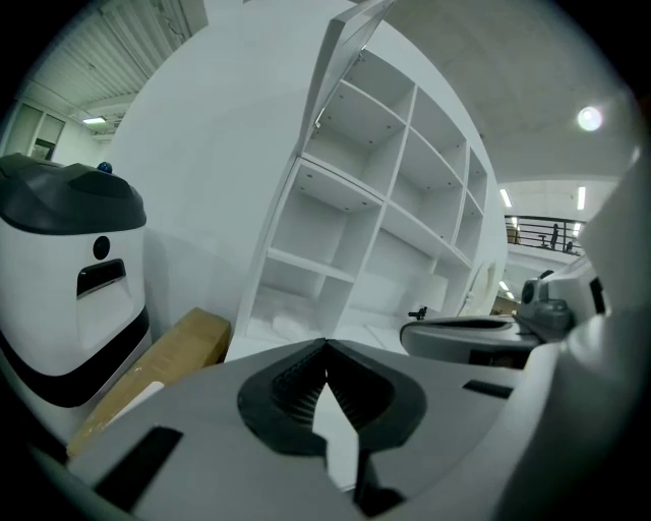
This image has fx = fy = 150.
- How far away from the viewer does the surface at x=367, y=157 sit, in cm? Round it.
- 62 cm.
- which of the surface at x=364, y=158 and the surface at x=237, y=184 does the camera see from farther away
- The surface at x=364, y=158.
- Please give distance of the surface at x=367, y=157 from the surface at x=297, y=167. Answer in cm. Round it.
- 47 cm.
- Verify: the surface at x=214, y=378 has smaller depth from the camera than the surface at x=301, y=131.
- Yes.
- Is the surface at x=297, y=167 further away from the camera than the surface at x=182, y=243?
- No.
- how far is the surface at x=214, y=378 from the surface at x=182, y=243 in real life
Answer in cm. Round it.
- 74 cm.
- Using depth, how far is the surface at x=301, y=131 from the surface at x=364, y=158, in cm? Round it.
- 50 cm.
